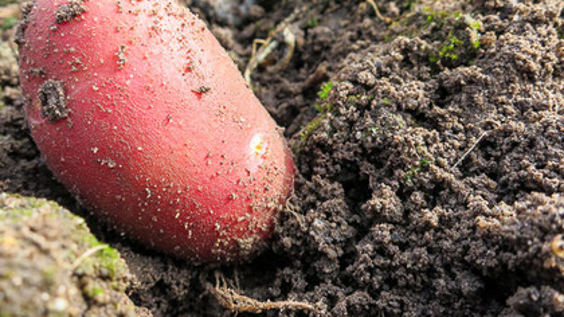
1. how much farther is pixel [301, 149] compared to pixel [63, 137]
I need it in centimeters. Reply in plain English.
Around 3.0cm deeper.
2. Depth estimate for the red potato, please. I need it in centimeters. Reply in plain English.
Maybe 19.0cm.
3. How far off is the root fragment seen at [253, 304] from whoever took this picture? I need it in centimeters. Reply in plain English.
Its depth is about 19.5cm.
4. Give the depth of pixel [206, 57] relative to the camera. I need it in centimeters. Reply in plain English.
Roughly 20.4cm from the viewpoint.
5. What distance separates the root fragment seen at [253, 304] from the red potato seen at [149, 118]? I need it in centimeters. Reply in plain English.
They're about 6.0cm apart.
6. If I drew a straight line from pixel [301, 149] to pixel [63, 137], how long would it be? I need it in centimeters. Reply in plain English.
Around 7.3cm.
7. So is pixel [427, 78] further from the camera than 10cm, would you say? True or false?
True.
